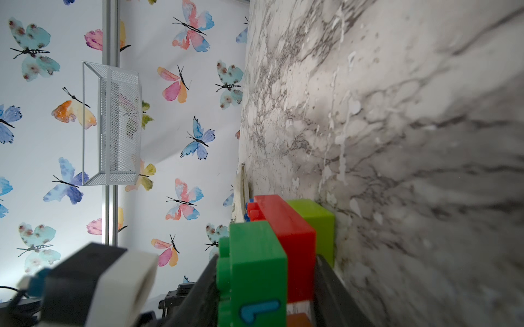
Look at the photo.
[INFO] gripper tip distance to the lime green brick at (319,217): 1.5 inches.
